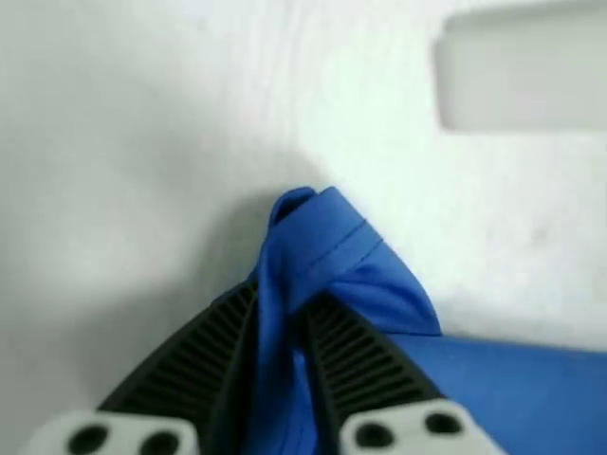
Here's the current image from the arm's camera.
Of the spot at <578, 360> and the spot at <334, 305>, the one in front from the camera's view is the spot at <334, 305>.
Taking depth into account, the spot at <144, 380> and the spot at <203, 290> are 5cm apart.
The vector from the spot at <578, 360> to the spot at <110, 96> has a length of 17cm.
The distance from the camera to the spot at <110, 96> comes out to 13cm.
